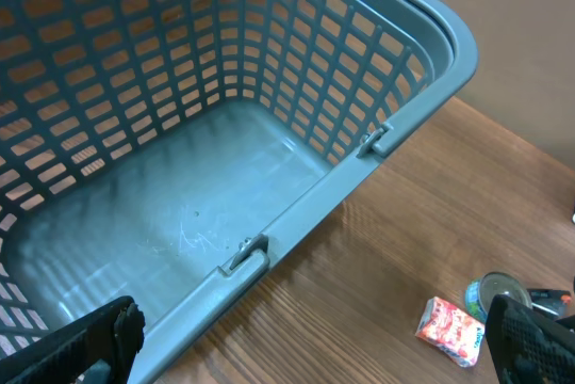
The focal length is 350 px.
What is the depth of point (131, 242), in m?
0.394
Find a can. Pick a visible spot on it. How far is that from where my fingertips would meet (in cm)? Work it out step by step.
Where the fingertips would meet: at (310, 315), depth ≈ 9.5 cm
Can: at (497, 283), depth ≈ 45.0 cm
Forward = object depth - fingertip depth = 45.0 - 9.5 = 35.5 cm
Right of the fingertips ≈ 24.1 cm
Down from the fingertips ≈ 8.5 cm
Distance = √(forward² + right² + down²) = √(35.5² + 24.1² + 8.5²) = 43.7 cm
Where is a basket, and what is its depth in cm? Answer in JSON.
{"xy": [190, 121], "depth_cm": 47.4}
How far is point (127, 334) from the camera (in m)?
0.089
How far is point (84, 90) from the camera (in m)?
0.337
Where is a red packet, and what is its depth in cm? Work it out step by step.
Location: (449, 330)
Edge pixels: (440, 349), (465, 312)
Apparent span = √((465 - 440)² + (349 - 312)²) = 45 px
True span ≈ 5.4 cm
Depth = focal length · true span / apparent span = 350 · 5.4 / 45 = 42.0 cm
